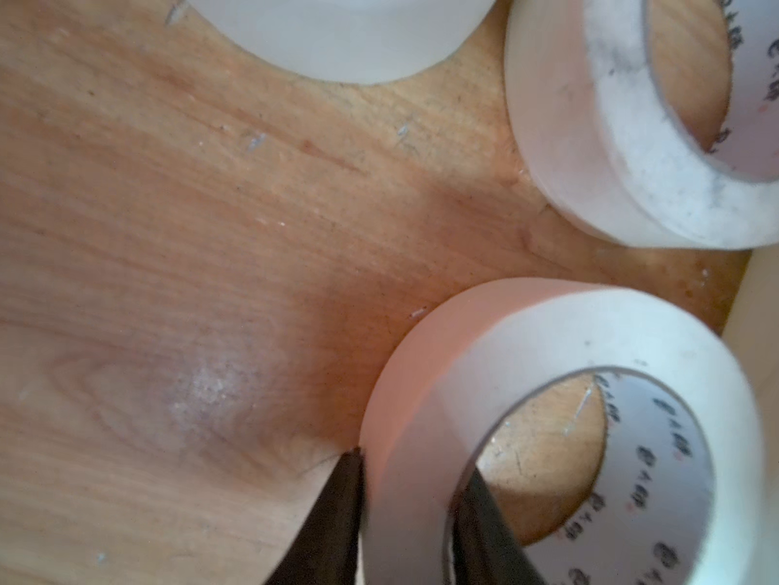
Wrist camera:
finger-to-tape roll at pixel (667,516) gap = 8.6 centimeters
